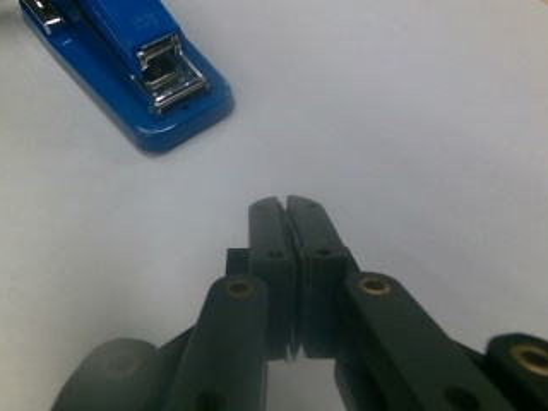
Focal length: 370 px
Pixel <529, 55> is 0 mm above the tabletop.
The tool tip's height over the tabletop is 28 mm.
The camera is 130 mm above the tabletop.
